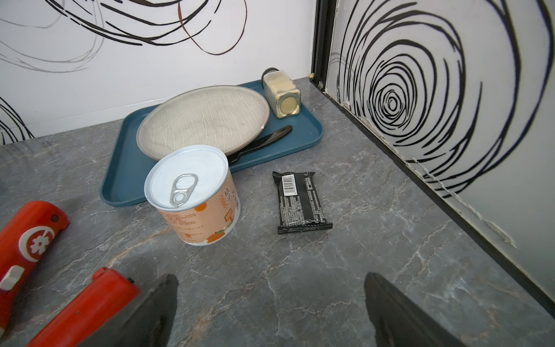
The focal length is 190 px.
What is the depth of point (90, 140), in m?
0.34
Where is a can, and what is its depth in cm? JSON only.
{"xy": [195, 198], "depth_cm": 16.2}
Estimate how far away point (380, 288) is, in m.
0.09
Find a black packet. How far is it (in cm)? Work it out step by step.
Position in the image: (299, 203)
Edge pixels: (299, 172), (305, 231)
Span in the image = √((305 − 299)² + (231 − 172)²) = 59 px
Real span ≈ 6.5 cm
Depth = focal length × real span ÷ span in the image = 190 × 6.5 ÷ 59 = 20.9 cm
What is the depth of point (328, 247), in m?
0.19
